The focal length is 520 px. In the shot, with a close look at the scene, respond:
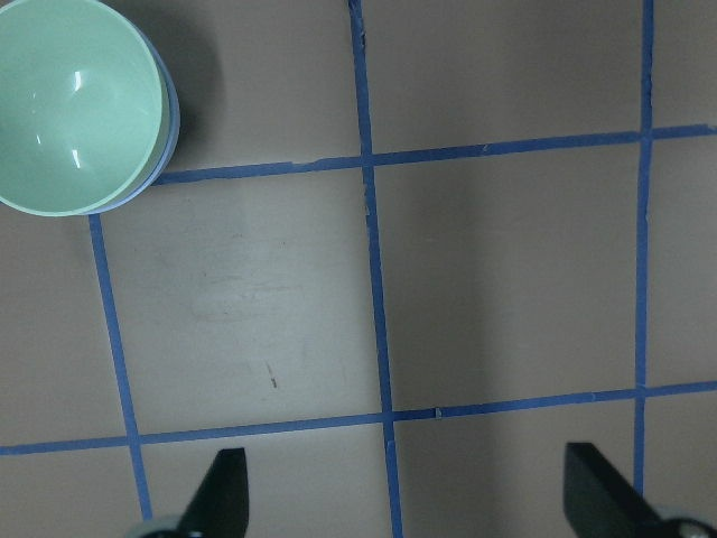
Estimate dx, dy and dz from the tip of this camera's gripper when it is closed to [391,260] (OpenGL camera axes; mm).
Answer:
(13, 65, -299)

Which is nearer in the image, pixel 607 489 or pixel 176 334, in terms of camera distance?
pixel 607 489

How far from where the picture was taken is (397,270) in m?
0.461

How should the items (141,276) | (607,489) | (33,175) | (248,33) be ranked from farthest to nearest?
(141,276), (248,33), (33,175), (607,489)

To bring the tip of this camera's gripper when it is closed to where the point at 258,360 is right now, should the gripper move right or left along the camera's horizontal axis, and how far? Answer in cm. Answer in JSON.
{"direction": "left", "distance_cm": 10.8}

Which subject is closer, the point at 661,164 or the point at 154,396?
the point at 661,164

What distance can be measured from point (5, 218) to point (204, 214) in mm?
171

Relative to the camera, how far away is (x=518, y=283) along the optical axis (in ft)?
1.529

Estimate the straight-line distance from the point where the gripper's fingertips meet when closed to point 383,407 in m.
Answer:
0.334

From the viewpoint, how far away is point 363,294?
1.525 ft

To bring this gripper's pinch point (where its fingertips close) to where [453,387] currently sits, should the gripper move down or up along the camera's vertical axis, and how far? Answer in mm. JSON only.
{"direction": "down", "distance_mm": 53}

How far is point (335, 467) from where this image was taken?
0.497m

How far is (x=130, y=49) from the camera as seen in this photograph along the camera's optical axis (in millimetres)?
389

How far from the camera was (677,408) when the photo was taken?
1.603 feet

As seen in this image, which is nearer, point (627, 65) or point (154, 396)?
point (627, 65)

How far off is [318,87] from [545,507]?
449 mm

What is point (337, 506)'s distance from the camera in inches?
19.88

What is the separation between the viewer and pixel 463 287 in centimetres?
46.6

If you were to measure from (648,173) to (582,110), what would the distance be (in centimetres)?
8.1

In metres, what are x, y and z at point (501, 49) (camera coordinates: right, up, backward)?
(0.114, 0.180, -0.428)

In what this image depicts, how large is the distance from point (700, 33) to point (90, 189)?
51.0cm

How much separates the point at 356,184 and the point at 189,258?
160mm

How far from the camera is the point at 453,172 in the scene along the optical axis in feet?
1.463

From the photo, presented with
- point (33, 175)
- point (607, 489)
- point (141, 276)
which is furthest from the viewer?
point (141, 276)

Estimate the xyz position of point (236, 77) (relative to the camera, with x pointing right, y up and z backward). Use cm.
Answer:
(-10.4, 15.7, -42.7)

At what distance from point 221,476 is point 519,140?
1.283ft

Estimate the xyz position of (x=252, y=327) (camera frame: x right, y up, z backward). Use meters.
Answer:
(-0.100, -0.054, -0.468)
